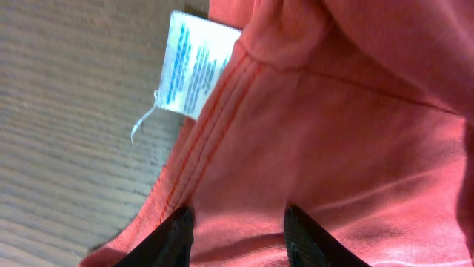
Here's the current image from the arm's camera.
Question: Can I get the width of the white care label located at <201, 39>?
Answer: 0.8 inches

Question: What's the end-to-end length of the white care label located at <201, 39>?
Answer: 1.3 inches

